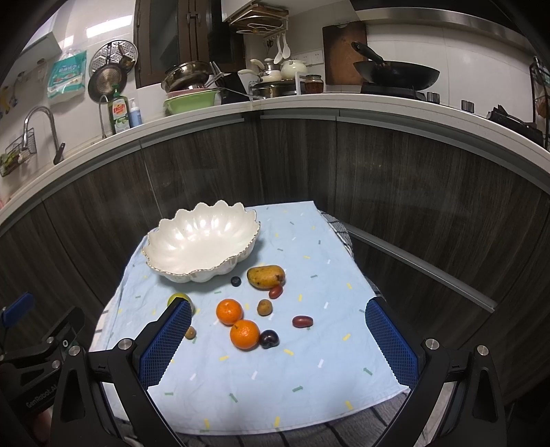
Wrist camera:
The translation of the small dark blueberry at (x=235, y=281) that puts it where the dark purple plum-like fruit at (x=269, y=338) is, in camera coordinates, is 70 mm to the right, 60 mm down and 119 mm back.
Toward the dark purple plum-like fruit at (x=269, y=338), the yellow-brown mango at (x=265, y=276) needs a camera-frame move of 10 mm to the right, 76 mm down and 94 mm back.
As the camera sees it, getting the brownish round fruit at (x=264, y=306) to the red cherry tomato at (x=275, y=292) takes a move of 18 mm to the right, 17 mm up and 35 mm forward.
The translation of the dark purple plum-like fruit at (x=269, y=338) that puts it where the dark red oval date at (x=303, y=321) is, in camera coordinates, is 52 mm to the right, 15 mm up and 29 mm forward.
